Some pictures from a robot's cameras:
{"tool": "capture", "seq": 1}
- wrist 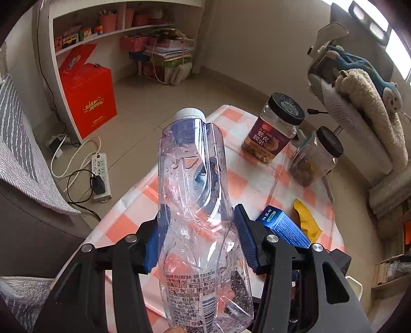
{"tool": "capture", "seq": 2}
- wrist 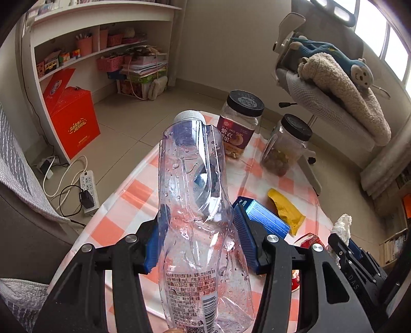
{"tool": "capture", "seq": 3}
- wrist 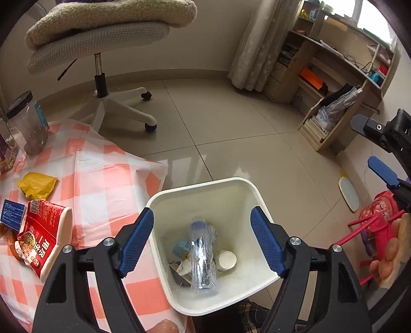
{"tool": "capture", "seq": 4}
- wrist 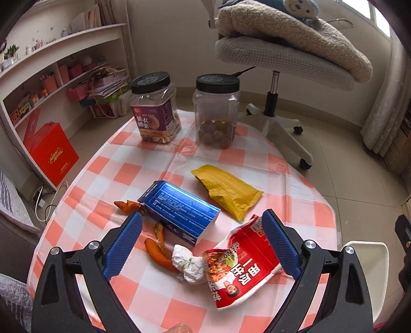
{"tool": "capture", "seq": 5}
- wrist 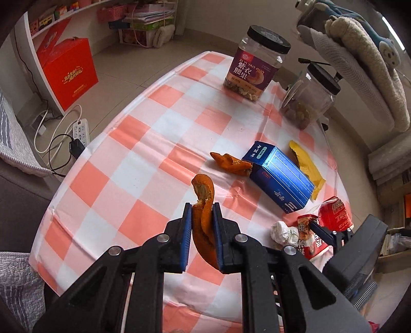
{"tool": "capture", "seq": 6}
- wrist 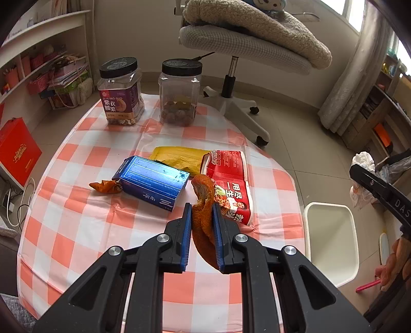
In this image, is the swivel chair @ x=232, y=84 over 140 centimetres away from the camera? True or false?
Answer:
False
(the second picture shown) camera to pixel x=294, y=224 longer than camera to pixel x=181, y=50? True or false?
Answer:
False
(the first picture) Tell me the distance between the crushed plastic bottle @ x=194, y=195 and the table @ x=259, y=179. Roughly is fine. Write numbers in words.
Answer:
Thirty-one centimetres
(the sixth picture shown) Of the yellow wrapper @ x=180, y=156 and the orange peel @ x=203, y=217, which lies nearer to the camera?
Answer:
The orange peel
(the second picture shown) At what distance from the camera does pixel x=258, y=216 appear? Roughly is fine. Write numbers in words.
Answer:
Thirty centimetres
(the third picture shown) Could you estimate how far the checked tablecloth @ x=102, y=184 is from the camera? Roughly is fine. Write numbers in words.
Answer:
Twenty-six centimetres
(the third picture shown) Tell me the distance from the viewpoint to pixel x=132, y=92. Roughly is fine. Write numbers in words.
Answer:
Seventy-five centimetres
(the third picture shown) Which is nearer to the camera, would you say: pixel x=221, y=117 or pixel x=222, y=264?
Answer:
Pixel x=222, y=264
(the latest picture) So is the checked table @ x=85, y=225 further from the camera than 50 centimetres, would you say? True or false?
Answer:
False
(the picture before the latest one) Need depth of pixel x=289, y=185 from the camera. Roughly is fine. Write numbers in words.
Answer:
Twenty-three centimetres
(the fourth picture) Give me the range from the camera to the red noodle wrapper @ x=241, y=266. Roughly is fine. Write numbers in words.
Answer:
Seventeen centimetres
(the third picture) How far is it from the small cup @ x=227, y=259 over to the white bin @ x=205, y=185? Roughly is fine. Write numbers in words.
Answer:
Twenty-four centimetres
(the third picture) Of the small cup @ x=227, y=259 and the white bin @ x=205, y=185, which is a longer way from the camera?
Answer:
The small cup
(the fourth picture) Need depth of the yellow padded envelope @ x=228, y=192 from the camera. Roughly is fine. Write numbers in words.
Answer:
Twenty-seven centimetres
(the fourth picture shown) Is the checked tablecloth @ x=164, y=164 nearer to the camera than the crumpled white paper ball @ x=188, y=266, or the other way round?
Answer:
The crumpled white paper ball
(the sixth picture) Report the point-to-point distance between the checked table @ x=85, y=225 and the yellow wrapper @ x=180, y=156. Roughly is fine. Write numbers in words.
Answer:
Twenty-three centimetres
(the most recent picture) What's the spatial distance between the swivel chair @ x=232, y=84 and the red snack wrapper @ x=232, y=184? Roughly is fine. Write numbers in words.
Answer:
Sixty centimetres
